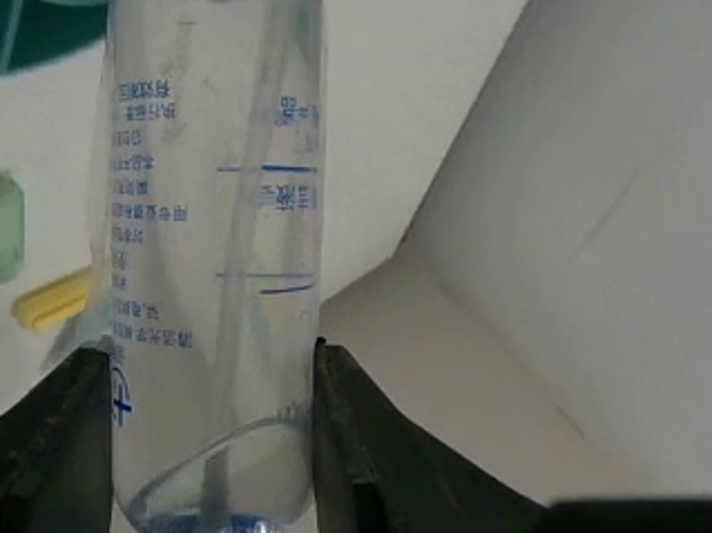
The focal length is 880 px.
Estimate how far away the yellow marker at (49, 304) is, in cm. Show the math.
Real size ≈ 4.6 cm
Edge pixels: (17, 318), (85, 289)
Size in the image = √((85 − 17)² + (318 − 289)²) = 74 px
Depth = focal length × real size / size in the image = 880 × 4.6 / 74 = 54.7 cm
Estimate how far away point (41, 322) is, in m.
0.536
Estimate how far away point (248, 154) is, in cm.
11.9
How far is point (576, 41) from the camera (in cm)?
74.2
